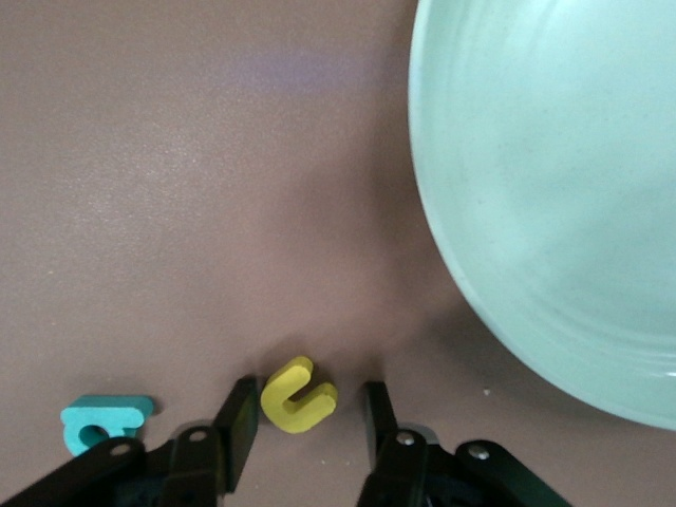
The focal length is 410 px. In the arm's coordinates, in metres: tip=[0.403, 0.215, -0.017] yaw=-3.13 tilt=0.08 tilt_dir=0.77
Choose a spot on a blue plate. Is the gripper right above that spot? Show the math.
Blue plate: pixel (543, 100)
Where the gripper would land: (313, 403)
Error right in the picture ≈ 0.076 m
Error up in the picture ≈ 0.112 m
Picture right, in the arm's axes = (cos(yaw), sin(yaw)) = (cos(-3.13), sin(-3.13)) = (-1.000, -0.012)
Picture up, in the arm's axes = (-sin(yaw), cos(yaw)) = (0.012, -1.000)
Move = error right × picture right + error up × picture up = 0.076 × (-1.000, -0.012) + 0.112 × (0.012, -1.000) = (-0.075, -0.113) m
New position = tip + move = (0.403, 0.215) + (-0.075, -0.113) = (0.328, 0.102) m
Length of the move = √((-0.075)² + (-0.113)²) = 0.136 m
Lined up (within 0.02 m)? 0.136 ≥ 0.02, so no
